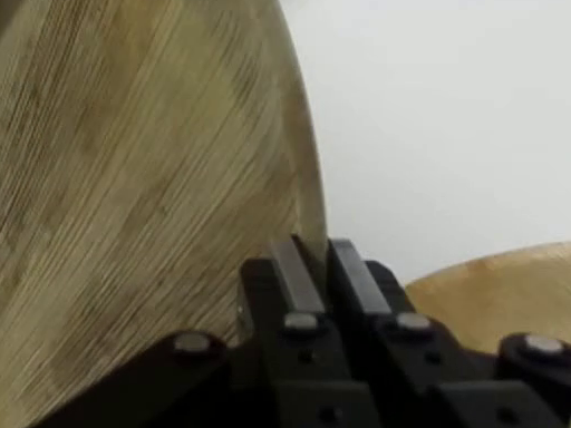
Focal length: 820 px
Q: The held plate at (128, 132) or the surface at (435, 52), which one's closer?
[A] the surface at (435, 52)
[B] the held plate at (128, 132)
A: B
Q: Where along the depth axis is the surface at (521, 44), counting from the camera?
[A] 0.138 meters
[B] 0.379 meters
[C] 0.229 meters
A: B
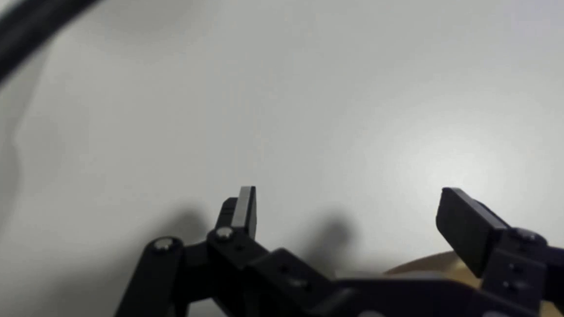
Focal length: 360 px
Q: The table at (289, 103) or the surface at (238, 213), which one's closer?
[A] the surface at (238, 213)
[B] the table at (289, 103)
A: A
Q: Where along the depth axis is the surface at (338, 170), counting from the camera?
[A] 0.217 meters
[B] 0.103 meters
A: A
